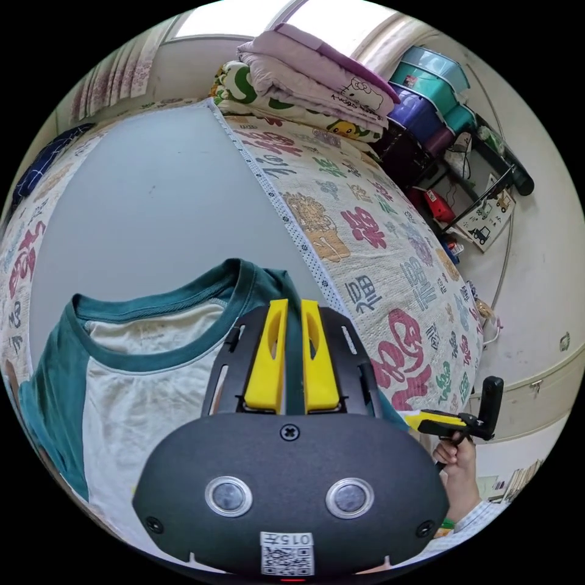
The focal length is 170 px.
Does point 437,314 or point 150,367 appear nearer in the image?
point 150,367

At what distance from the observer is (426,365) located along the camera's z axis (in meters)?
0.327

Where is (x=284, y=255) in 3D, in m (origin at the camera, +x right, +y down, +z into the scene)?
(-0.013, -0.064, 0.255)

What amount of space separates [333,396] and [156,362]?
17.6cm

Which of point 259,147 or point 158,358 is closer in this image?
point 158,358

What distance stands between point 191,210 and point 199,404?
0.270 metres

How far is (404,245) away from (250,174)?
1.657ft

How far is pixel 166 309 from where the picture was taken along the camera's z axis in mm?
158

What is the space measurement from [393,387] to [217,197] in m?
0.477

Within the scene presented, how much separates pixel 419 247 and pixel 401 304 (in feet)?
1.243

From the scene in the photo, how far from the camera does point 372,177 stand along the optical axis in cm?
65.6

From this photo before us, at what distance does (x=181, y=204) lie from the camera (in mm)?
220

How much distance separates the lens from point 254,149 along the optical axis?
382 mm

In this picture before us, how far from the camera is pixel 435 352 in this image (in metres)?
0.359

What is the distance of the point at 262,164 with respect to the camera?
356mm

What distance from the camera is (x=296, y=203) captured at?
33.7cm

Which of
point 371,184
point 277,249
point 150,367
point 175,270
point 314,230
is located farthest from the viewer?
point 371,184

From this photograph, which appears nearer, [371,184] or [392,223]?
[392,223]

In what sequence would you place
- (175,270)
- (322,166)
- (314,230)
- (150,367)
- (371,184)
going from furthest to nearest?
(371,184)
(322,166)
(314,230)
(175,270)
(150,367)

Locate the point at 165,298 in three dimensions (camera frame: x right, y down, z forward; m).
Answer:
(-0.147, 0.001, 0.164)

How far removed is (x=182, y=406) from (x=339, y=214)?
1.532ft

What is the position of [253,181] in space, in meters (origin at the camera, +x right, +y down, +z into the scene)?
(-0.083, -0.241, 0.301)

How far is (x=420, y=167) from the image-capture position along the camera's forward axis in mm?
1104
